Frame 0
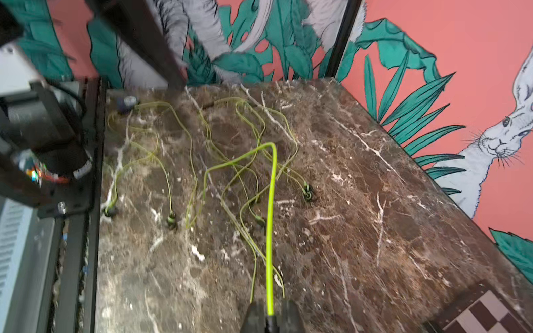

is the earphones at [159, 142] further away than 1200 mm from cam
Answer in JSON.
{"value": false}
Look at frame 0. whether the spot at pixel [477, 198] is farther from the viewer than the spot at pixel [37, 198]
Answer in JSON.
{"value": true}
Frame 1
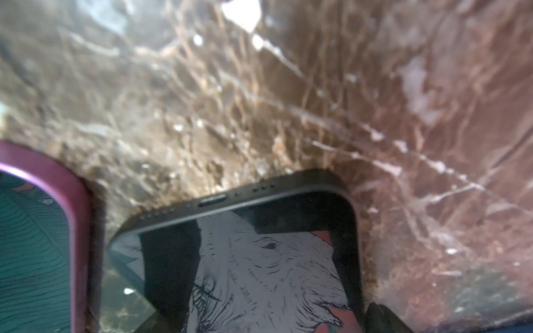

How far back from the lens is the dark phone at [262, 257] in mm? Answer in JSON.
{"value_mm": 66}
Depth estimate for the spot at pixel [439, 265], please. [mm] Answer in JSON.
{"value_mm": 79}
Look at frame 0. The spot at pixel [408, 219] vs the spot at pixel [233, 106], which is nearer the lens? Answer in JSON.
{"value": "spot at pixel [408, 219]"}
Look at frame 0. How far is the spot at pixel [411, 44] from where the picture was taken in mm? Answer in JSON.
{"value_mm": 602}
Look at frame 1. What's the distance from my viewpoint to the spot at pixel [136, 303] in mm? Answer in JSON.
{"value_mm": 88}
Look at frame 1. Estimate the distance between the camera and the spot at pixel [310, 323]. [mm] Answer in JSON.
{"value_mm": 83}
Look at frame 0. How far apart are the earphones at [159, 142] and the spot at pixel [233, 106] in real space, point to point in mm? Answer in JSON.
{"value_mm": 216}
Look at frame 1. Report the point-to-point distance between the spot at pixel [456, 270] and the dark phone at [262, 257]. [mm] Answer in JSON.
{"value_mm": 75}
